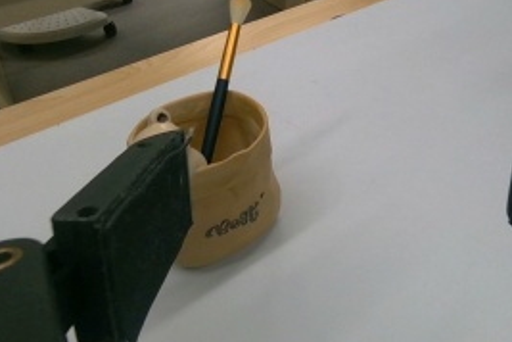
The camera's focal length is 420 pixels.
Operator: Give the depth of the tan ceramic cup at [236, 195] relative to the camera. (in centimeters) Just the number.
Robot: 22.6
